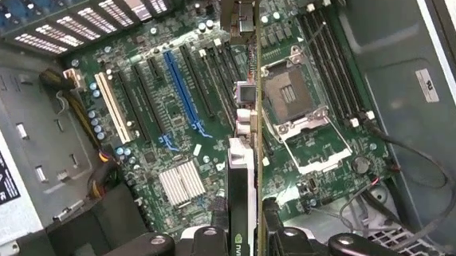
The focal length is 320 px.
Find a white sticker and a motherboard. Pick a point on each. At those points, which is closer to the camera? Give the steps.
White sticker: pixel (423, 76), depth ≈ 27.6 cm
Motherboard: pixel (167, 91), depth ≈ 37.3 cm
Compare the depths: 27.6 < 37.3
Closer: white sticker
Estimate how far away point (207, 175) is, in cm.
37.7
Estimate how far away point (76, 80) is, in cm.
34.7
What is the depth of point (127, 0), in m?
0.29
